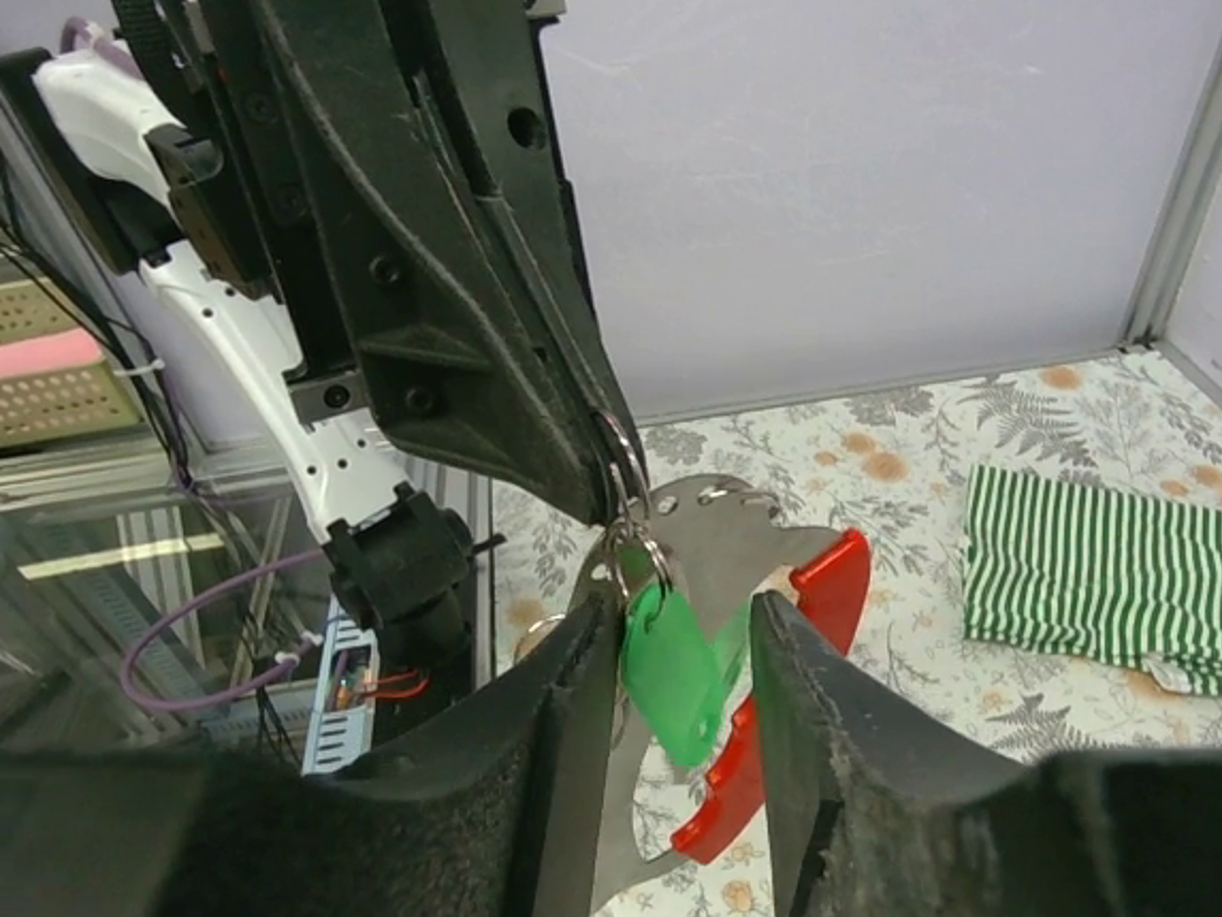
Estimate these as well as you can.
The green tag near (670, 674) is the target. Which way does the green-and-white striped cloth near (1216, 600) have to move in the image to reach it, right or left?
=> left
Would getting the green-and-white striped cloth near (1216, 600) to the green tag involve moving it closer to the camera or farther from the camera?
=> closer
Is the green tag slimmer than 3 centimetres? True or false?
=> true
